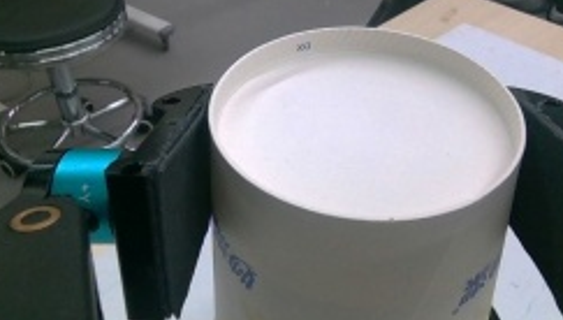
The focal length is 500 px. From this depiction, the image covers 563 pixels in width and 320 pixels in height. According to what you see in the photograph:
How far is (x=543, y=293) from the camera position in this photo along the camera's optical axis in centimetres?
28.9

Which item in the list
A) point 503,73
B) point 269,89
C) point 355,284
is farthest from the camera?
point 503,73

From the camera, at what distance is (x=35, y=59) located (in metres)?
0.924

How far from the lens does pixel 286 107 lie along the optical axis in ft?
0.303

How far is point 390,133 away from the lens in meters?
0.087

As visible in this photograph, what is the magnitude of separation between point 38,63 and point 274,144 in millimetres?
970

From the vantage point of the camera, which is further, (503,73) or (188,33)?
(188,33)

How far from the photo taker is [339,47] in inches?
4.14

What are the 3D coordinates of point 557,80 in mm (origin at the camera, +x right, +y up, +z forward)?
(255, 74, 445)

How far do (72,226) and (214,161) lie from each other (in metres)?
0.024

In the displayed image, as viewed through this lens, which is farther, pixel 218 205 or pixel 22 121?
pixel 22 121

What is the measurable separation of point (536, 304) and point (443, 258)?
0.251 meters

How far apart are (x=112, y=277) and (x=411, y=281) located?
25.9 cm

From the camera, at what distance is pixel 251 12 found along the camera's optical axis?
1.900 m

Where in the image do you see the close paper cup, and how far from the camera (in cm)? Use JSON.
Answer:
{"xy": [364, 188], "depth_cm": 7.7}

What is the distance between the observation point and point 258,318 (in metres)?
0.087

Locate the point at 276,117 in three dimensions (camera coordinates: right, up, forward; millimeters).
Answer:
(-1, 8, 91)

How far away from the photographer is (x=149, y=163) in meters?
0.076
